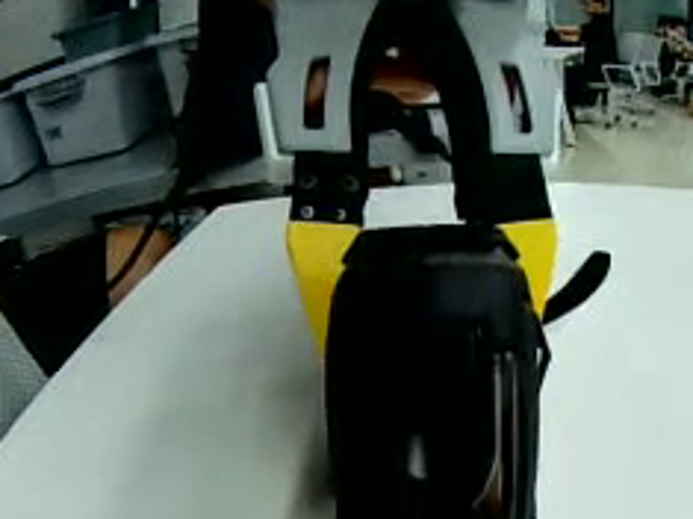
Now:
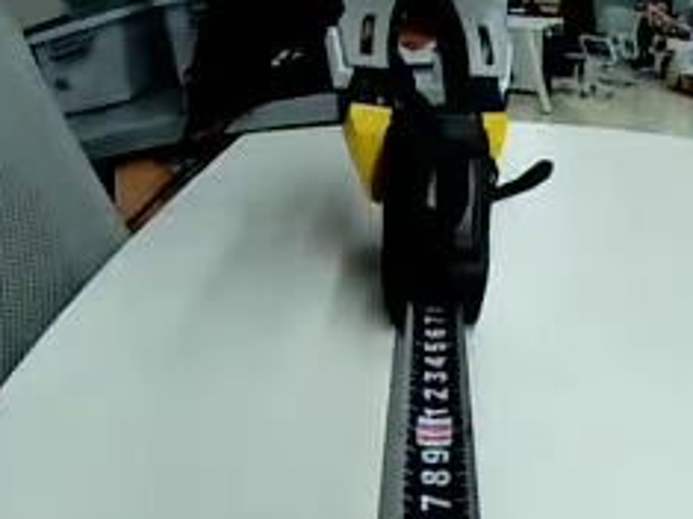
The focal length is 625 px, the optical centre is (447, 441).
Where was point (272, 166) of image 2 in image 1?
[237, 262]
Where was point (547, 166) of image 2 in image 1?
[599, 260]
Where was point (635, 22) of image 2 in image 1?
[656, 48]
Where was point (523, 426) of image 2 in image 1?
out of view
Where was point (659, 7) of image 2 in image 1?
[678, 32]
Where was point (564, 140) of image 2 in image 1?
[612, 208]
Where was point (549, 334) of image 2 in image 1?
out of view
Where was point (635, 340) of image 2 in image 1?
out of view
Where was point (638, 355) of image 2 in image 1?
out of view
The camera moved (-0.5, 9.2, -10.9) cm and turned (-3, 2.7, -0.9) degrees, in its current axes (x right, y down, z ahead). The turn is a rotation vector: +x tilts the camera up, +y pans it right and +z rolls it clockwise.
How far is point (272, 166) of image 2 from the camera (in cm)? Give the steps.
In image 1: (237, 262)
Lens distortion: too large to triangulate
Estimated depth ≈ 46.7 cm
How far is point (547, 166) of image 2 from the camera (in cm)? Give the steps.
In image 1: (599, 260)
Lens distortion: too large to triangulate
Estimated depth ≈ 44.0 cm
